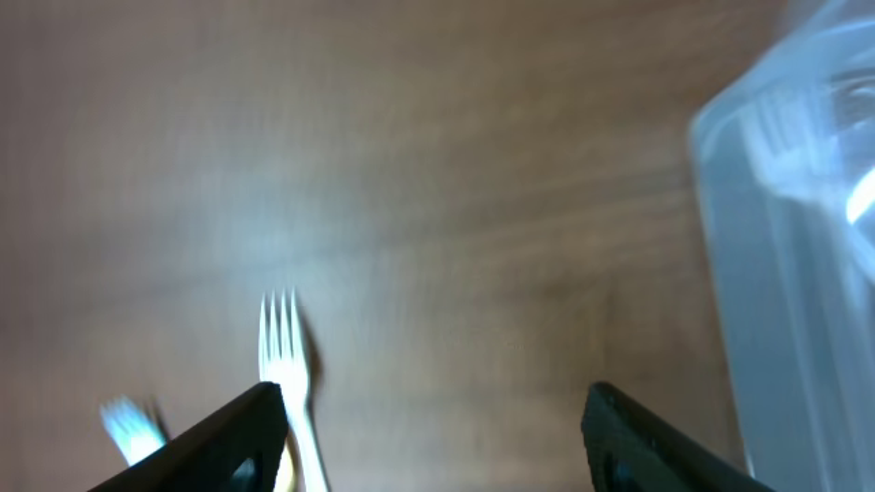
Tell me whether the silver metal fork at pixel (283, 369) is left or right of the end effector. From what I can see, left.
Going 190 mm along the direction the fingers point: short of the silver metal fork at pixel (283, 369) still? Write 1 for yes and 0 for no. 0
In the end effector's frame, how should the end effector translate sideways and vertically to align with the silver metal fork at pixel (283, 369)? Move 89 mm left and 104 mm down.
